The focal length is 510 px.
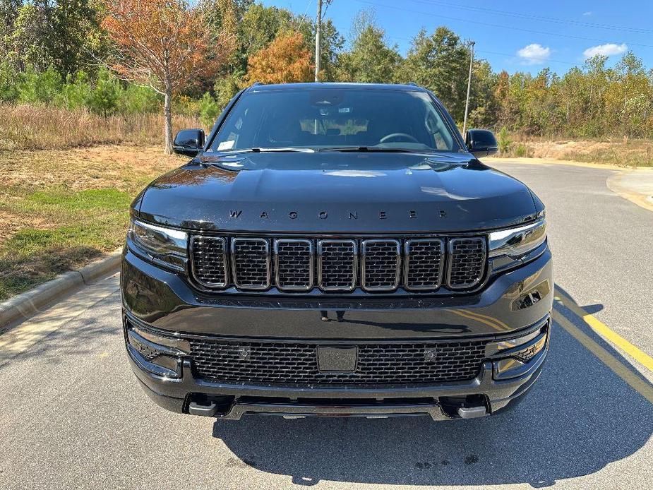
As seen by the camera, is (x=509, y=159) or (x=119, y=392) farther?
(x=509, y=159)

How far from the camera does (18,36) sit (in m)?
31.6

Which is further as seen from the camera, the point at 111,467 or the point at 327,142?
the point at 327,142

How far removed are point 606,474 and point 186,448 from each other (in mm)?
2094

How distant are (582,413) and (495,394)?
1.13m

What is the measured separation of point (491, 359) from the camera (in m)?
2.15

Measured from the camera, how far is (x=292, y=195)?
7.03ft

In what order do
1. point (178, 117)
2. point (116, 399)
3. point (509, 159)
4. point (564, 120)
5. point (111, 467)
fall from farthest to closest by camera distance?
1. point (564, 120)
2. point (509, 159)
3. point (178, 117)
4. point (116, 399)
5. point (111, 467)

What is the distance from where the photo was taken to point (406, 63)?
211 ft

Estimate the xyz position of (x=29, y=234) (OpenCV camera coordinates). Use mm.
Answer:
(-3850, -142, 6551)

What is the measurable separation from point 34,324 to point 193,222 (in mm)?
3032

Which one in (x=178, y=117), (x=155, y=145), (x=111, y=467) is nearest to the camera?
(x=111, y=467)

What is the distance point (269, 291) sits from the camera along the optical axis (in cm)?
208

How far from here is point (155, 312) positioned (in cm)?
217

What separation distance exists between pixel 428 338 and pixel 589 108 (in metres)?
72.8

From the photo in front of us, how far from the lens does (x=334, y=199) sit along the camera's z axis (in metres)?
2.11

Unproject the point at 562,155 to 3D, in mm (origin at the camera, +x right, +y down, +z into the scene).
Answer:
(18707, -7085, 40125)

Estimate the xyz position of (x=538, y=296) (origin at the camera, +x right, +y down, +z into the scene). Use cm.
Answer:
(95, 23, 227)

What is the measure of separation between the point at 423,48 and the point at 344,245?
215 feet

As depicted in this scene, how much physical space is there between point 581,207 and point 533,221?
1056cm

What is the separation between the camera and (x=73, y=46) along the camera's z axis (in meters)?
34.8

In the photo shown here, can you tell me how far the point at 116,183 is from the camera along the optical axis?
1182 centimetres

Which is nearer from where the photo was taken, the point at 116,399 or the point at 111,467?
the point at 111,467
